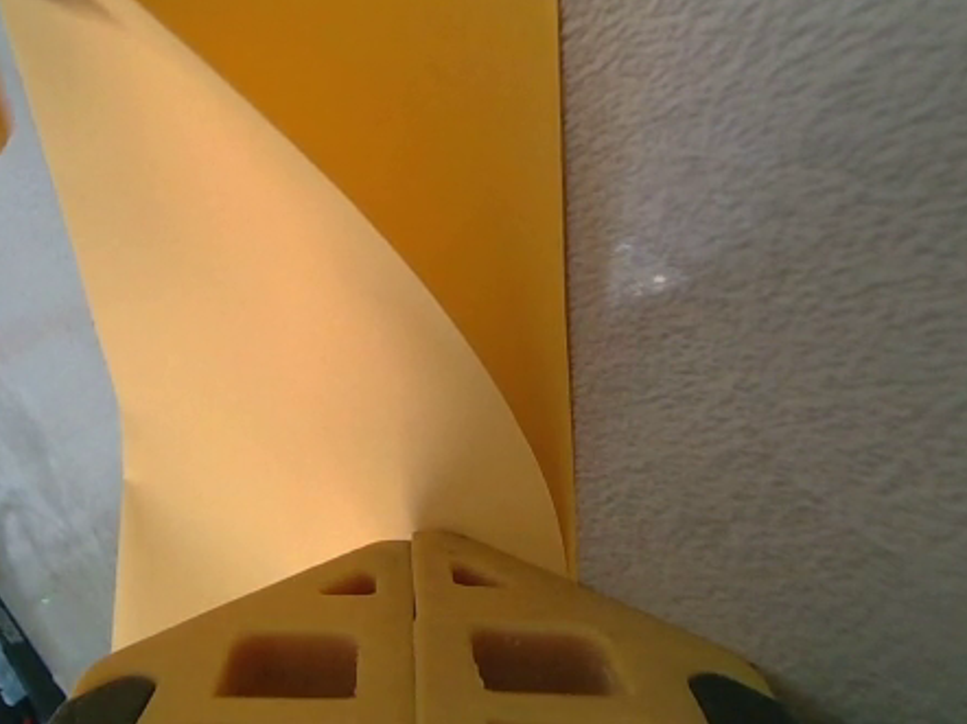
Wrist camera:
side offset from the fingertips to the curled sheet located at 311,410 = left: 1.3 centimeters
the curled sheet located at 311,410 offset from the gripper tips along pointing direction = 1.2 centimeters
